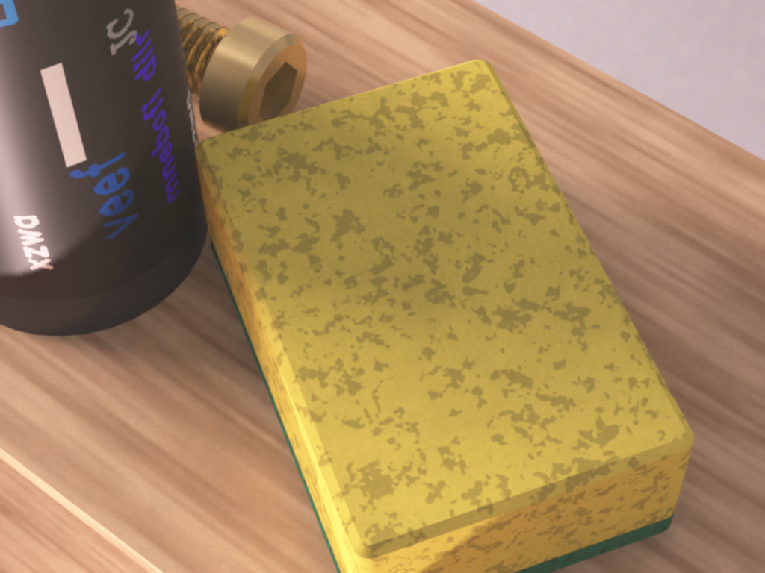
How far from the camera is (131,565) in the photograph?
0.659 m

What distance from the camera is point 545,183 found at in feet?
1.268

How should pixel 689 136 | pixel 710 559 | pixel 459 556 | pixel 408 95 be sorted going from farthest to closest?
pixel 689 136
pixel 408 95
pixel 710 559
pixel 459 556

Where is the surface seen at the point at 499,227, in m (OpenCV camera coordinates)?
(0.026, -0.013, 0.380)

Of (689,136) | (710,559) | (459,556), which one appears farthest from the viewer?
(689,136)

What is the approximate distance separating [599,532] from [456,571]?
3.4cm

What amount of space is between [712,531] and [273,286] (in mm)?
112

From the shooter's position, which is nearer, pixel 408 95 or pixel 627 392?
pixel 627 392

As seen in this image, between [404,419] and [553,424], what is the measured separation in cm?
3.1

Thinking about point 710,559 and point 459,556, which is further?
point 710,559

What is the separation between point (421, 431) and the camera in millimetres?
350

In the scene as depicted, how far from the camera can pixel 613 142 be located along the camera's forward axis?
17.50 inches

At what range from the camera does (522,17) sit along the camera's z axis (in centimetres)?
208.0

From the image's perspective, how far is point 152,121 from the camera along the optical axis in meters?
0.372

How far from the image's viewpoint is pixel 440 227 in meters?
0.380

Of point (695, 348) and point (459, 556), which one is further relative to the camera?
point (695, 348)

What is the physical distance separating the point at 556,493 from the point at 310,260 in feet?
0.251

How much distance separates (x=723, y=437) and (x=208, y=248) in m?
0.135

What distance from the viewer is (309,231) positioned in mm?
380

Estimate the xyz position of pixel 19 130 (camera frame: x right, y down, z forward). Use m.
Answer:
(-0.074, -0.032, 0.350)

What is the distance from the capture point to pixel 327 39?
1.532ft

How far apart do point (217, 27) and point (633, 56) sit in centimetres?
164.8

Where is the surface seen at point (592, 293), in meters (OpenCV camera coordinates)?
(0.046, 0.002, 0.369)
